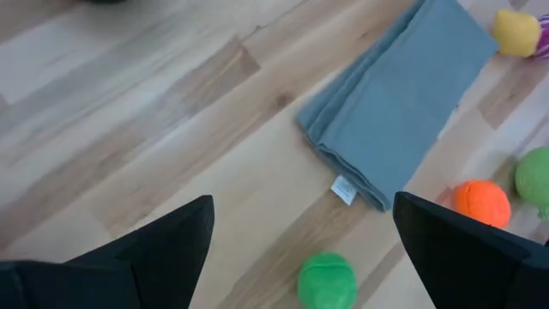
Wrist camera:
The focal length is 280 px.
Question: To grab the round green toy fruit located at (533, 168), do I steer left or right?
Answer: Right

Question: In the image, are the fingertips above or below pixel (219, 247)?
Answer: Above

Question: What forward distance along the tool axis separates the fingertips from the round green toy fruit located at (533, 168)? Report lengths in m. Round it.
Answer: Approx. 0.19m

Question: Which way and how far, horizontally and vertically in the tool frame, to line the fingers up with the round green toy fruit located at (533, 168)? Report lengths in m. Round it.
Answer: 0.27m right and 0.06m down

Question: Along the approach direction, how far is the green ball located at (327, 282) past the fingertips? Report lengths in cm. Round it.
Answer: Approx. 7cm

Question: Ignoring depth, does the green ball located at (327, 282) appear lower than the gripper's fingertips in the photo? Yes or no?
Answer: Yes

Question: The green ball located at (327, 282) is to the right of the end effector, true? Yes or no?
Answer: Yes

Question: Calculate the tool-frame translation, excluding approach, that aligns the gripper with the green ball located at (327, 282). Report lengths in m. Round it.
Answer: 0.03m right and 0.11m down

